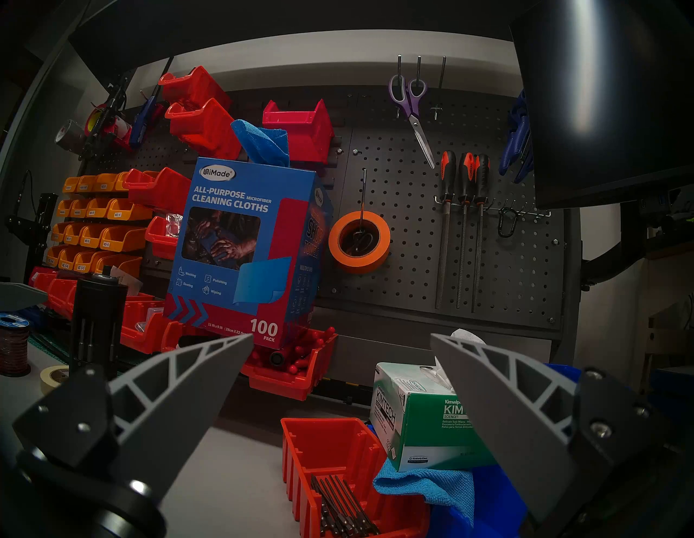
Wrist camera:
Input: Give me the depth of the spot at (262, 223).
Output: Approximately 34.1 centimeters
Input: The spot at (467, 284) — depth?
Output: Approximately 47.2 centimeters
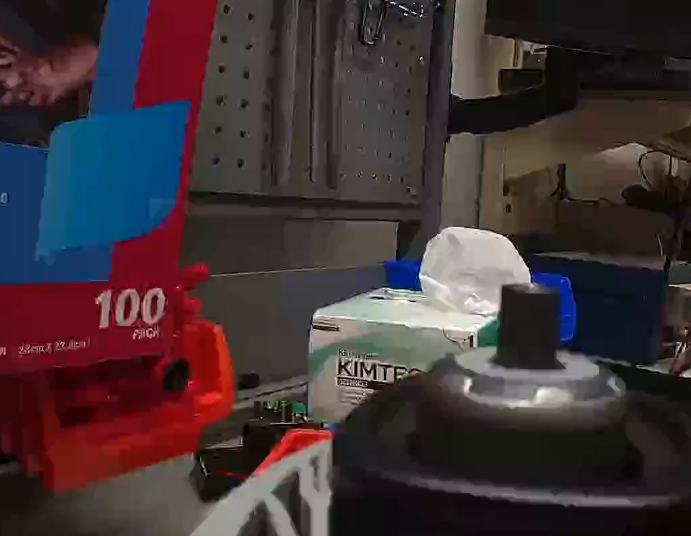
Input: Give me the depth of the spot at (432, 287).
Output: Approximately 46.1 centimeters
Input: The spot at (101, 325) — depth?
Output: Approximately 30.5 centimeters
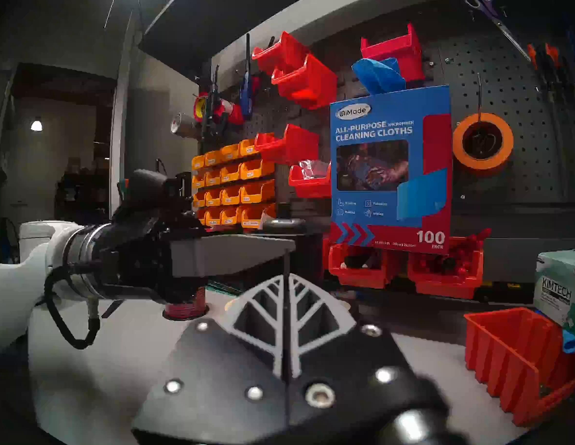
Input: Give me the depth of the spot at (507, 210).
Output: Approximately 39.6 centimeters
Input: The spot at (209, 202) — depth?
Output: Approximately 86.8 centimeters
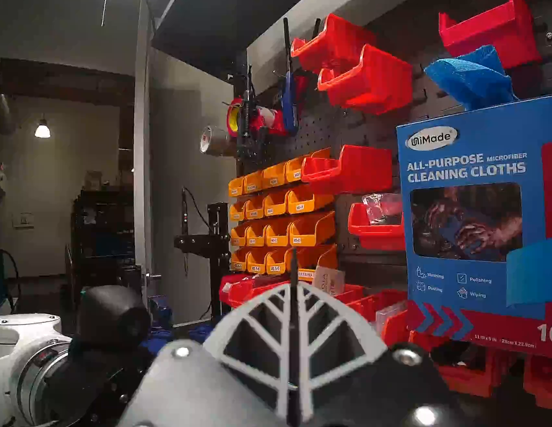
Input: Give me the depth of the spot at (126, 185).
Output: Approximately 413.3 centimeters
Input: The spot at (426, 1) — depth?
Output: Approximately 52.1 centimeters
